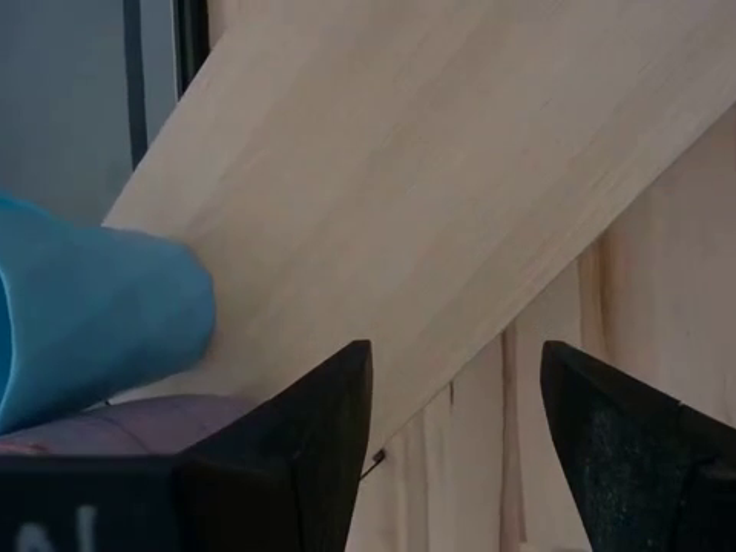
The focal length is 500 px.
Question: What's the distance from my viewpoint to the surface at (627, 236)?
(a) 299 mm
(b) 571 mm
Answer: a

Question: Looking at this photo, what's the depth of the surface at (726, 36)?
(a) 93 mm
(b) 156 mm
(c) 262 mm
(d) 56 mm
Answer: b

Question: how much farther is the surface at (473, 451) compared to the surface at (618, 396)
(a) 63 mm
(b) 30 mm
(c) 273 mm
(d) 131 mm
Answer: c

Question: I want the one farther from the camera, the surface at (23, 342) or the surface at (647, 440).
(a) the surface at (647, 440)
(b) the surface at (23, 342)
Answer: b

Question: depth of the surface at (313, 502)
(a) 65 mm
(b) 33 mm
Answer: a

